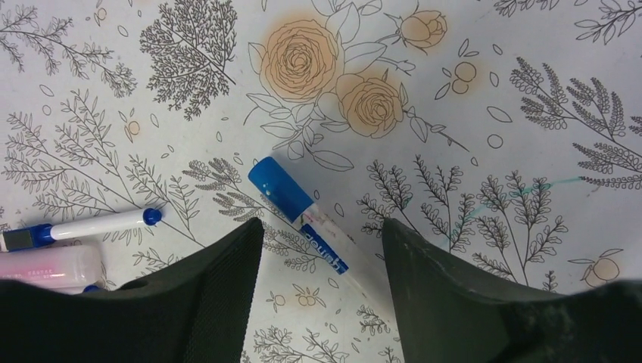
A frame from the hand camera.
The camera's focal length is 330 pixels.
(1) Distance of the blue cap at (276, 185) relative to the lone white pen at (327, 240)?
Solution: Approximately 0.034m.
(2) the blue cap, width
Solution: Approximately 0.015m.
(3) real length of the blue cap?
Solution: Approximately 0.032m.
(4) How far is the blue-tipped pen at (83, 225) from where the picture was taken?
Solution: Approximately 0.187m.
